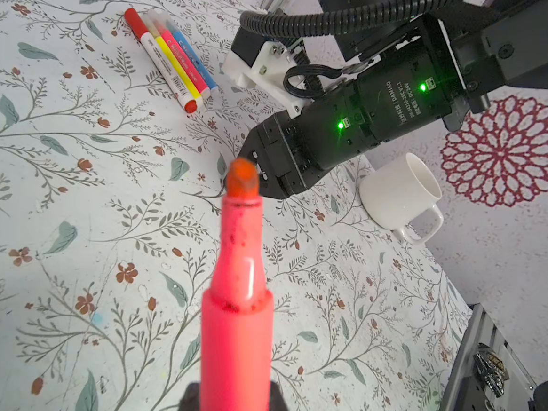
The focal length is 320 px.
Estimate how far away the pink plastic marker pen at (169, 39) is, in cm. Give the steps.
Real size ≈ 13.5 cm
Opposite edges: (149, 10), (208, 95)
Apparent size = √((208 - 149)² + (95 - 10)²) = 103 px
Distance from the camera = focal length · real size / apparent size = 320 · 13.5 / 103 = 41.9 cm
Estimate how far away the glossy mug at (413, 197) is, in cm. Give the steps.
Real size ≈ 11.0 cm
Opposite edges: (375, 222), (437, 183)
Apparent size = √((437 - 375)² + (222 - 183)²) = 73 px
Distance from the camera = focal length · real size / apparent size = 320 · 11.0 / 73 = 48.2 cm
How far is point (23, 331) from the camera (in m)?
0.188
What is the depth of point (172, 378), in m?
0.223
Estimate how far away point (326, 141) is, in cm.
26.0
